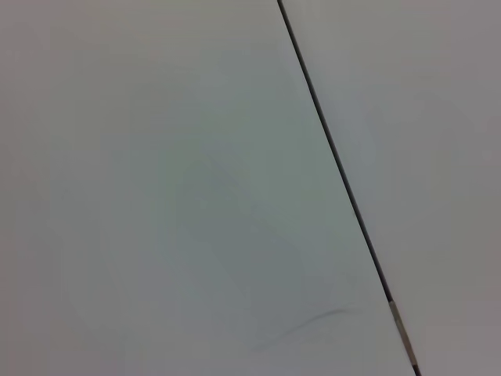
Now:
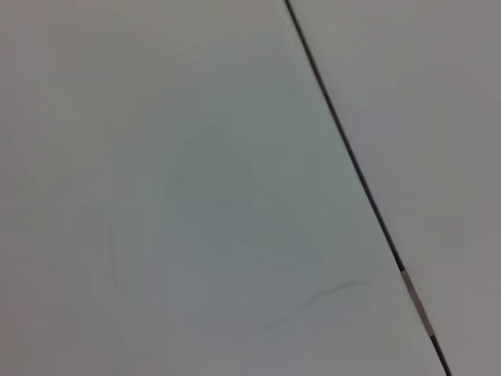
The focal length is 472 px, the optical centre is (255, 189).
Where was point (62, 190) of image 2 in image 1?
[65, 200]
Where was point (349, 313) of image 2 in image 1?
[337, 339]
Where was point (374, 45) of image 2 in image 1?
[374, 87]
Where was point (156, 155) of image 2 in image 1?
[161, 173]
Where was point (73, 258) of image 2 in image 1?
[70, 267]
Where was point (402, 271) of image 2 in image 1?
[390, 301]
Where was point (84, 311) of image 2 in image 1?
[75, 321]
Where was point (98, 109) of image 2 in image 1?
[109, 125]
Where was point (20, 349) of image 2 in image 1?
[6, 356]
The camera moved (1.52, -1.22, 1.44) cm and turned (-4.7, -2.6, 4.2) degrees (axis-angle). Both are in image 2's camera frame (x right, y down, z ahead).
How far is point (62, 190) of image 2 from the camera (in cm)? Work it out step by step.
Match in image 1: (65, 200)
Lens distortion: small
With the camera's turn undone = (65, 200) rotated by (4.7, 2.6, -4.2) degrees = (89, 174)
Shift in x = 89 − 62 = 27 px
Pixels from centre = 89 − 255 = -166 px
Depth = (focal length × move right − pixels from centre × move ahead) ÷ shift = (472 × 1.52 − (-166) × 1.44) ÷ 27 = (717.44 − (-239.04)) ÷ 27 = 956.48 ÷ 27 = 35.4 cm
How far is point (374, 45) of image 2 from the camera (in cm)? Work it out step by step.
Match in image 1: (374, 87)
Lens distortion: small
With the camera's turn undone = (374, 87) rotated by (4.7, 2.6, -4.2) degrees = (390, 34)
Shift in x = 390 − 374 = 16 px
Pixels from centre = 390 − 255 = 135 px
Depth = (focal length × move right − pixels from centre × move ahead) ÷ shift = (472 × 1.52 − 135 × 1.44) ÷ 16 = (717.44 − 194.4) ÷ 16 = 523.04 ÷ 16 = 32.7 cm
